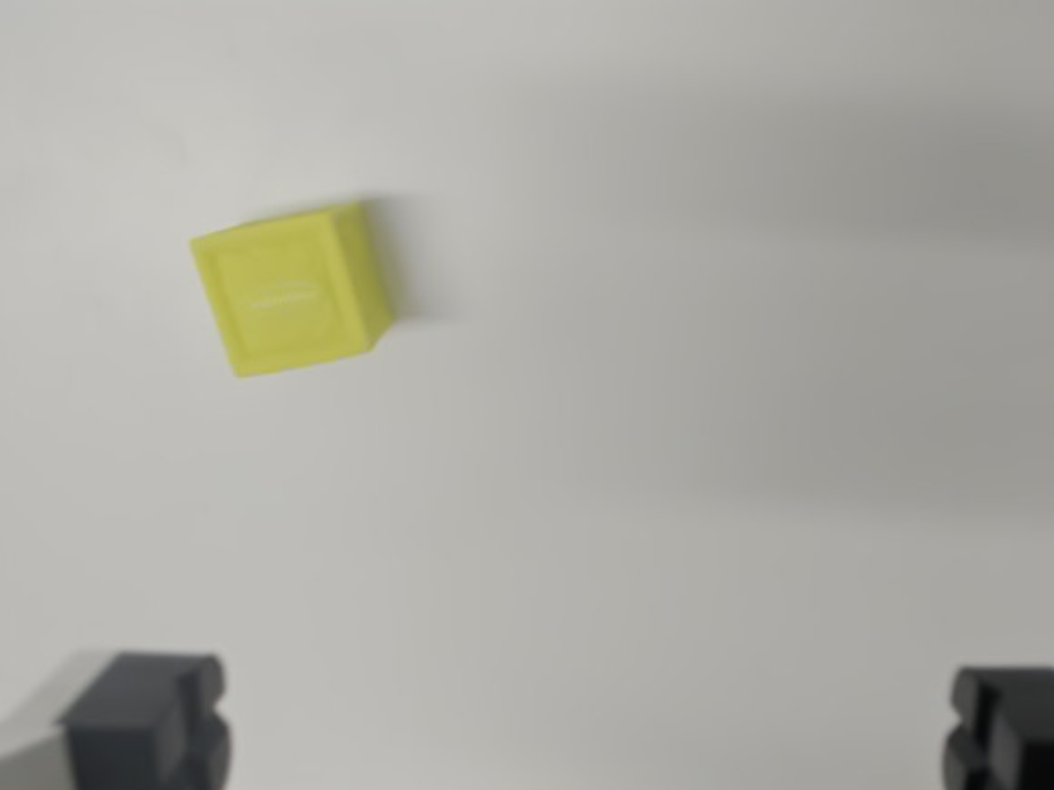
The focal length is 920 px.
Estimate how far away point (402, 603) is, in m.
0.453
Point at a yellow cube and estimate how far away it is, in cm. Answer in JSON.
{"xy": [295, 287], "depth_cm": 35.4}
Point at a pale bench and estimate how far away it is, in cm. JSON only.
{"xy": [725, 453], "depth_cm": 43.3}
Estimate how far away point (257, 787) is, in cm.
48.5
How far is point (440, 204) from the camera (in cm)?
39.2
